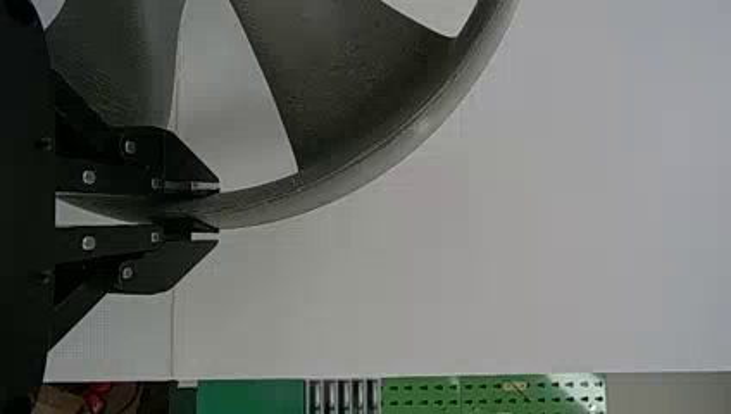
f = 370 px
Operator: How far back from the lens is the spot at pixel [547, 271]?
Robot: 0.39 m
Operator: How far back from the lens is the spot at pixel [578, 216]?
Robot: 0.40 m
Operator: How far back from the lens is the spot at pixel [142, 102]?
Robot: 0.16 m
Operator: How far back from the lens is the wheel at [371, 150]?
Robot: 0.13 m
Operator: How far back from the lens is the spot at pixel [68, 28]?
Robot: 0.16 m
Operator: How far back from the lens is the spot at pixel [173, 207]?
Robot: 0.14 m
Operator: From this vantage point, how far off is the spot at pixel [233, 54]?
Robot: 0.40 m
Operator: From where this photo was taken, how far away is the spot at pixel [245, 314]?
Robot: 0.39 m
